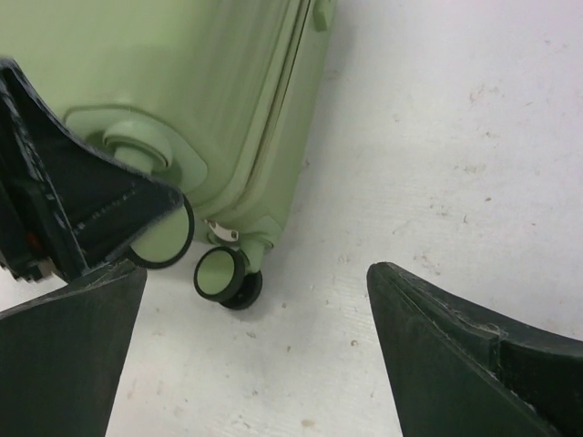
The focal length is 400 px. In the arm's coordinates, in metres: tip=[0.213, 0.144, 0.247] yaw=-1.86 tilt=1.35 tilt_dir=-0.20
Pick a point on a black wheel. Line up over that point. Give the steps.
Black wheel: pixel (240, 300)
Where the gripper would land: (361, 350)
Error right in the picture ≈ -0.110 m
Error up in the picture ≈ 0.050 m
Picture right, in the arm's axes = (cos(yaw), sin(yaw)) = (cos(-1.86), sin(-1.86)) = (-0.285, -0.958)
Picture up, in the arm's axes = (-sin(yaw), cos(yaw)) = (0.958, -0.285)
Move = error right × picture right + error up × picture up = -0.110 × (-0.285, -0.958) + 0.050 × (0.958, -0.285) = (0.079, 0.091) m
New position = tip + move = (0.213, 0.144) + (0.079, 0.091) = (0.292, 0.235) m
Length of the move = √(0.079² + 0.091²) = 0.121 m
Already lined up (within 0.02 m)? 0.121 ≥ 0.02, so no
